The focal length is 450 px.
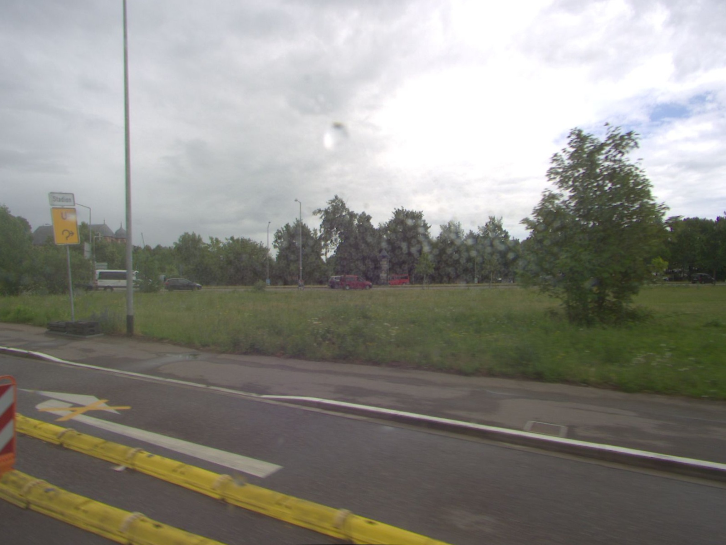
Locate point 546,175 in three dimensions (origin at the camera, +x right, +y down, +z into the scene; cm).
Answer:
(507, -257, 1259)

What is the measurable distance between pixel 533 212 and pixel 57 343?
12.3 metres

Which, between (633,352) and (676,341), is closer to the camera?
(633,352)

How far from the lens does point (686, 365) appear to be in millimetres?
6956

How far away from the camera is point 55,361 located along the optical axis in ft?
26.6

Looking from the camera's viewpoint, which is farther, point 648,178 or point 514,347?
point 648,178

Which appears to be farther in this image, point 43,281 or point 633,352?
point 43,281

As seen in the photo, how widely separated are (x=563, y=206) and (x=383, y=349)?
824cm

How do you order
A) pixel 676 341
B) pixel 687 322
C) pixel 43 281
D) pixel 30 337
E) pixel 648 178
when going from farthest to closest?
1. pixel 43 281
2. pixel 687 322
3. pixel 648 178
4. pixel 30 337
5. pixel 676 341

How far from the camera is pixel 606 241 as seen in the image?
12982mm

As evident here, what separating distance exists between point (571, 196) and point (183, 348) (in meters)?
11.7

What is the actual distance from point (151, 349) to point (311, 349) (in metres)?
3.73

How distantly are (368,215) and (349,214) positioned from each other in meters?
2.29

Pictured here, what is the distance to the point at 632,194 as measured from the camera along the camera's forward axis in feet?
39.1

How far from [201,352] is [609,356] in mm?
7569

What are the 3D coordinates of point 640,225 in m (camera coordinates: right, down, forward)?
(6.82, -1.11, 11.29)

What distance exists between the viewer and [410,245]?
7916cm

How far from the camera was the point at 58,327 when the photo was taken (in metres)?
11.2

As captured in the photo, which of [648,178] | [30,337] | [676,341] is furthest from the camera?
[648,178]

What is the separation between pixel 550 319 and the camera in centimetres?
1309

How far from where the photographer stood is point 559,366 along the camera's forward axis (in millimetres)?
6500

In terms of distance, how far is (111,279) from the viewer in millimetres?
43310

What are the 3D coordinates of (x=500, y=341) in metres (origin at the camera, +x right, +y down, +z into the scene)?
(2.86, 1.38, 9.39)
